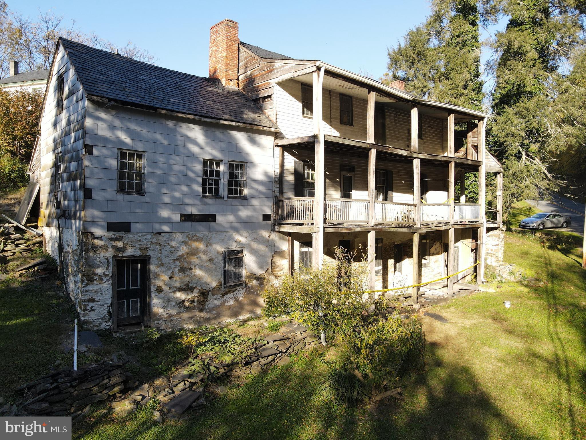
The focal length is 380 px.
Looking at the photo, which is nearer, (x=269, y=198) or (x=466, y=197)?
(x=269, y=198)

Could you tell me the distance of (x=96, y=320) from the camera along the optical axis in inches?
428

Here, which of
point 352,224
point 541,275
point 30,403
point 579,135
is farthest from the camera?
point 579,135

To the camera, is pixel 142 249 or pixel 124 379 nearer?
pixel 124 379

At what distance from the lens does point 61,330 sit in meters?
10.5

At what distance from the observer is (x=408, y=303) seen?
15914 mm

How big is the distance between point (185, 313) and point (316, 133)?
7628mm

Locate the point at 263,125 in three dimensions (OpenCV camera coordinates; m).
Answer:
(-1.10, -3.54, 14.16)

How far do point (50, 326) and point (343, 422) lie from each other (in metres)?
8.43

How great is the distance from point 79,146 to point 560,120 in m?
29.4

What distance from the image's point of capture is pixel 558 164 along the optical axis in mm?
42562

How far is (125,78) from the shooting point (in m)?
12.7

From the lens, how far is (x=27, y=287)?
13.1 metres

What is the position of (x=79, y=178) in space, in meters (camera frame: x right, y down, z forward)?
(-6.32, -1.21, 11.16)

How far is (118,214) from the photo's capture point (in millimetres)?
11195

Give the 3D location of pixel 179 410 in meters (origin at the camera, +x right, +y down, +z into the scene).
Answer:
(-2.34, 3.94, 7.82)

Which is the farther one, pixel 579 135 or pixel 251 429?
pixel 579 135

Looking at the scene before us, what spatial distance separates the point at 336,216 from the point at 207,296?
5481 mm

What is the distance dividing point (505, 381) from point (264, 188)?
985 cm

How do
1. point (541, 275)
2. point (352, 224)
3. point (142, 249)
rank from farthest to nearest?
point (541, 275)
point (352, 224)
point (142, 249)

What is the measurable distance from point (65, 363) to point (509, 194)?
2834 cm

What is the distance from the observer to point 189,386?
28.6 ft

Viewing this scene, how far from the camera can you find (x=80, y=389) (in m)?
7.61
